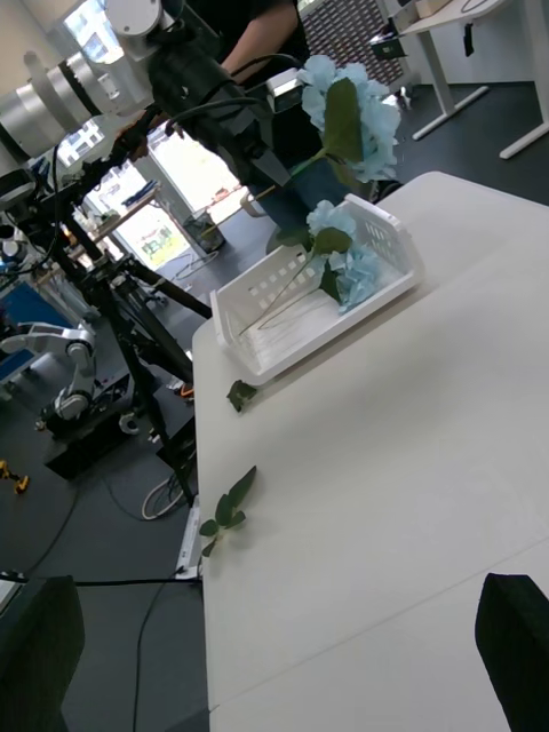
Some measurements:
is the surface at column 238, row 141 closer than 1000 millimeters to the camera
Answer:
yes
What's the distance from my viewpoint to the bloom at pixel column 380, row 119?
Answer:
488 millimeters
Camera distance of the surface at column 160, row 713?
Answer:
1320 millimeters
